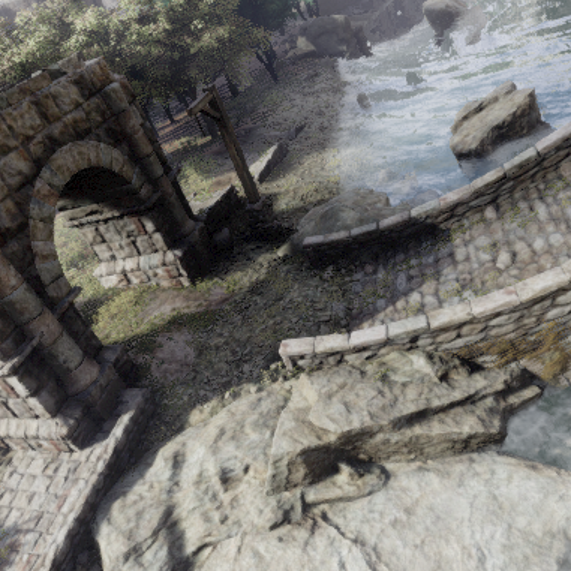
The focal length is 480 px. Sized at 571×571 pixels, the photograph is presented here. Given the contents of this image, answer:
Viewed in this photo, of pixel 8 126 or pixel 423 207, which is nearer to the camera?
pixel 8 126

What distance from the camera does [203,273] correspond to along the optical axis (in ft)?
46.1

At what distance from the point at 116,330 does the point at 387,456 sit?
25.1 feet

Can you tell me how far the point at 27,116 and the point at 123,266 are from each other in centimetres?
546

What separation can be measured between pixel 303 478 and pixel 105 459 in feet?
12.1

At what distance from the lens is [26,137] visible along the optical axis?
29.6ft

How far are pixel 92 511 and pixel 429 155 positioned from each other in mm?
18206

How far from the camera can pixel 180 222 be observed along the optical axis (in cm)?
1343

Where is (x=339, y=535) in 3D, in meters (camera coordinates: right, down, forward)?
(0.78, 3.76, 7.45)

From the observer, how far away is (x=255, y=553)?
7.38 metres

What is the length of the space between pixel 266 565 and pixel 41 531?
3949mm

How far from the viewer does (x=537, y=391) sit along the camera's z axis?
835 centimetres

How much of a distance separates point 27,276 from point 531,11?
147ft

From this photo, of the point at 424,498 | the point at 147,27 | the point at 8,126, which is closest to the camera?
the point at 424,498

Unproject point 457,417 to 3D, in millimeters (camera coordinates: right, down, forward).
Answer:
(2720, 2090, 8006)

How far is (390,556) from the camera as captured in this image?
7142mm

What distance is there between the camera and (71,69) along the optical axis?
34.3ft

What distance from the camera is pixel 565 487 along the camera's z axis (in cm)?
722

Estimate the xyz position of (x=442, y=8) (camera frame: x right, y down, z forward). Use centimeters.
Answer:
(1266, -2273, 3968)

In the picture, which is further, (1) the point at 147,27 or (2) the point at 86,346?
(1) the point at 147,27

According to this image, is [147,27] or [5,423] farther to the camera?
[147,27]

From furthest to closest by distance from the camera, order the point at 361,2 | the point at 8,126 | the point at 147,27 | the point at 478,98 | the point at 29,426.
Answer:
the point at 361,2, the point at 478,98, the point at 147,27, the point at 29,426, the point at 8,126

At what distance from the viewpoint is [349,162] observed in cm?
2081
